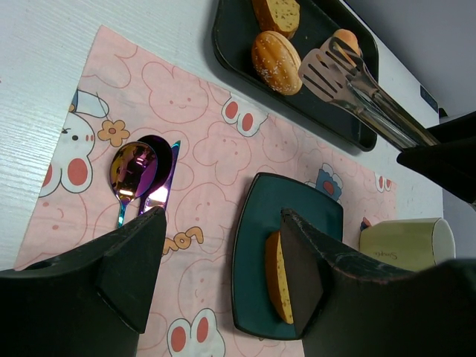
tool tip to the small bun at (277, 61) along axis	245 millimetres
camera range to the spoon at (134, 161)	244 millimetres
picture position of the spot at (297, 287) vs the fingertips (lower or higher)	Lower
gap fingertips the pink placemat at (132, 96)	186 millimetres
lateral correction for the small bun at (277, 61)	Right
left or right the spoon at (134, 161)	Left
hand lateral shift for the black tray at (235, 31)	Right 7 millimetres
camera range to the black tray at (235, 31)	370 millimetres
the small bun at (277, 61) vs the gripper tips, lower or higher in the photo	Higher
